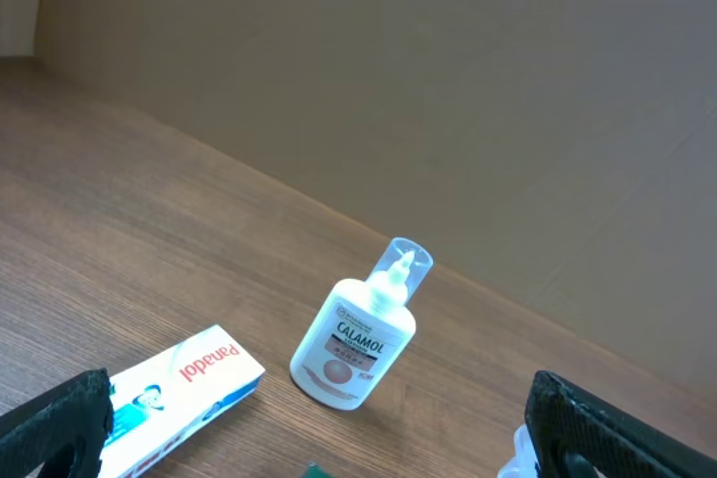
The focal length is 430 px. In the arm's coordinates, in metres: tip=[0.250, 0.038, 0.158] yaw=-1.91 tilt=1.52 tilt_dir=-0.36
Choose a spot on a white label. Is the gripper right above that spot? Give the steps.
White label: at (355, 345)
Where the gripper would land: below the picture
Offset right in the picture ≈ 0.075 m
Offset up in the picture ≈ 0.152 m
Picture right, in the arm's axes = (cos(yaw), sin(yaw)) = (cos(-1.91), sin(-1.91)) = (-0.333, -0.943)
Picture up, in the arm's axes = (-sin(yaw), cos(yaw)) = (0.943, -0.333)
Move = offset right · picture right + offset up · picture up = 0.075 · (-0.333, -0.943) + 0.152 · (0.943, -0.333) = (0.118, -0.121) m
Target = tip + move = (0.250, 0.038) + (0.118, -0.121) = (0.368, -0.083) m
Length of the move = √(0.118² + (-0.121)²) = 0.169 m
Lined up (within 0.02 m)? 0.169 ≥ 0.02, so no
